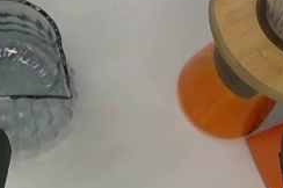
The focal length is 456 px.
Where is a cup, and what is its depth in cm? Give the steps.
Position in the image: (212, 101)
Endpoints: (184, 66), (252, 131)
Span in pixels = √((252 − 184)² + (131 − 66)²) = 94 px
True span ≈ 8.4 cm
Depth = focal length × true span ÷ span in pixels = 456 × 8.4 ÷ 94 = 40.7 cm
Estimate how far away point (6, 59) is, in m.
0.37
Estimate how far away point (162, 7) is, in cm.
45.9
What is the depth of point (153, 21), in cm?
45.0
